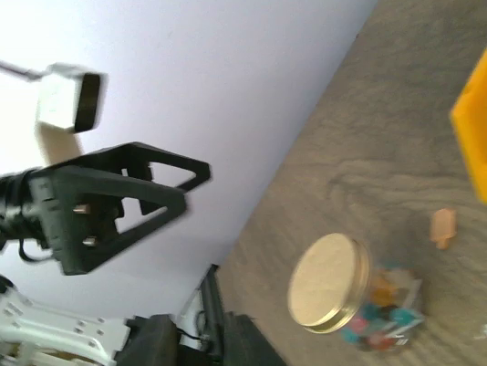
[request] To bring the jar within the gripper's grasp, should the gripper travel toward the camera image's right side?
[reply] Yes.
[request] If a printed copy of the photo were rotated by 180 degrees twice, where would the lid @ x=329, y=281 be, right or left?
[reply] Right.
